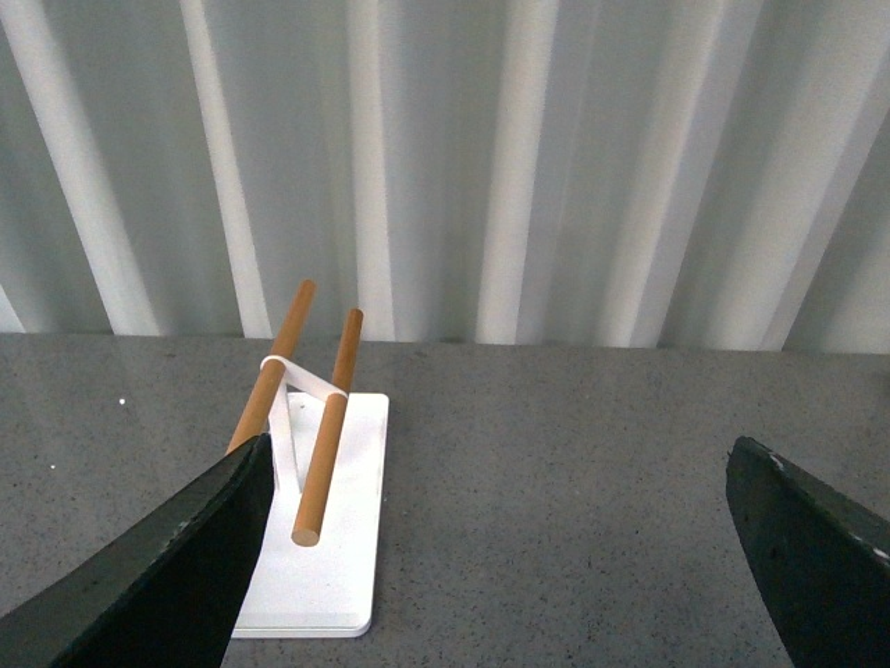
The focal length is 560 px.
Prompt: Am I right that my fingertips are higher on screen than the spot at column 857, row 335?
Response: No

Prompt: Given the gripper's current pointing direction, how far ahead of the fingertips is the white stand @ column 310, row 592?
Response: 16.4 cm

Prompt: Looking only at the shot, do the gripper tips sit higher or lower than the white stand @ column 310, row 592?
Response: Higher

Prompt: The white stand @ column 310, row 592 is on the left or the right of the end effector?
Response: Left

